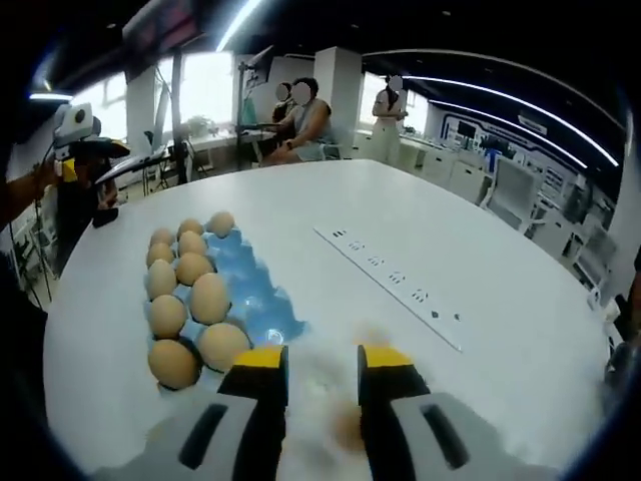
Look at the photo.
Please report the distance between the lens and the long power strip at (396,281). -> about 27.0 cm
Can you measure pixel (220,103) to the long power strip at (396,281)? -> about 454.9 cm
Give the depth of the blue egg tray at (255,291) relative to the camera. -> about 21.0 cm
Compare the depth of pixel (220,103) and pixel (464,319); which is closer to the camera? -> pixel (464,319)
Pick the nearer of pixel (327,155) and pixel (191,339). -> pixel (191,339)
